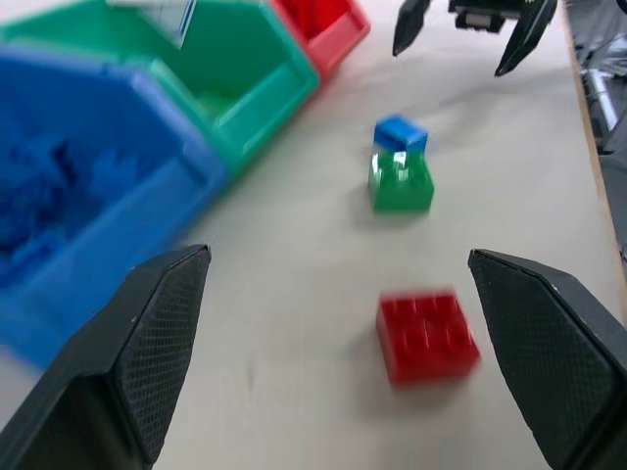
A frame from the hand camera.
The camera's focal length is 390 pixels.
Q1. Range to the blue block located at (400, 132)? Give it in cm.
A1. 25.2 centimetres.

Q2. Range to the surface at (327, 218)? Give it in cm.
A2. 21.7 centimetres.

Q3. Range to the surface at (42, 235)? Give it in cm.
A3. 20.4 centimetres.

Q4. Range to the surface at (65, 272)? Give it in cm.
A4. 14.2 centimetres.

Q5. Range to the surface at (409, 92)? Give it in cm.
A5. 31.3 centimetres.

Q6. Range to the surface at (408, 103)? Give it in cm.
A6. 30.2 centimetres.

